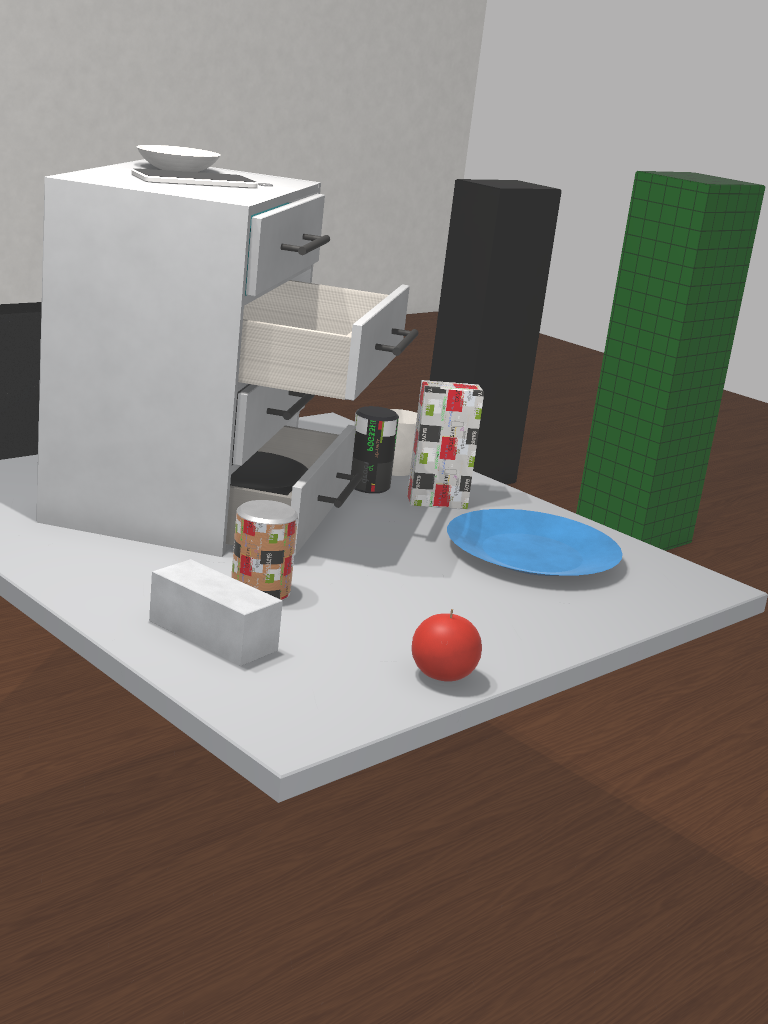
3D distance between the can at [374, 448] and the box at [215, 611]: 2.0 ft
the can at [374, 448] camera range: 6.5 ft
point-to-point distance the spot at [21, 453]–the phone at [193, 178]: 5.3 ft
Distance (the plate at [534, 542], the spot at [320, 422]): 2.0 ft
distance between the spot at [660, 648] and the spot at [243, 730]: 2.0 ft
range to the phone at [193, 178]: 5.5 ft
the plate at [534, 542] depth (from camera): 6.2 ft
Euclidean the spot at [589, 506]–the spot at [480, 881]: 6.2 ft
